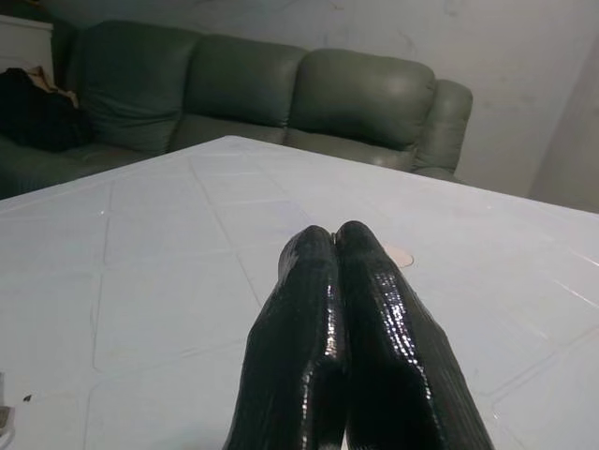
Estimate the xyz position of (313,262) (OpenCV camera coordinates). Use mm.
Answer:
(3, 8, 73)

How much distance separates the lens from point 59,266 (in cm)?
28.8

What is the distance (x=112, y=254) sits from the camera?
315 millimetres

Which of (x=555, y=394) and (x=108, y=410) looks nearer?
(x=108, y=410)

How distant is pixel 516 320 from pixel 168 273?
290 millimetres

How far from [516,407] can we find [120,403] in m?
0.225

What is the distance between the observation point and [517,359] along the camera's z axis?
0.272 meters

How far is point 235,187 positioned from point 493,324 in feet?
1.148

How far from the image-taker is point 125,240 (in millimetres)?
339

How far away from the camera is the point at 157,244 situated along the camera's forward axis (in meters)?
0.343

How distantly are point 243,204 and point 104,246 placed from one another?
175 millimetres

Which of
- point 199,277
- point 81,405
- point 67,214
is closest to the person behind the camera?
point 81,405

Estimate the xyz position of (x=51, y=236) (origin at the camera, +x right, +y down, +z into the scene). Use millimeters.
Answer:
(-213, 13, 327)

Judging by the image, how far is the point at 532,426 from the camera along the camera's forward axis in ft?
0.715

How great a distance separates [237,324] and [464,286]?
0.224m

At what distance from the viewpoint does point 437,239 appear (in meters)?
0.456

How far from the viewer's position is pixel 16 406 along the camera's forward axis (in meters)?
0.179

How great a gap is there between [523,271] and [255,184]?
350mm

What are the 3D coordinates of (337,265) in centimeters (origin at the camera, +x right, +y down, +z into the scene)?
(0.8, 0.9, 7.7)

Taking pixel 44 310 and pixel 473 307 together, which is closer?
pixel 44 310

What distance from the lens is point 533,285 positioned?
0.384m

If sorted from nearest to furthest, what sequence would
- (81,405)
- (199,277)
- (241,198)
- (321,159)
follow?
(81,405) → (199,277) → (241,198) → (321,159)

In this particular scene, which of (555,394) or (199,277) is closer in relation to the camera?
(555,394)
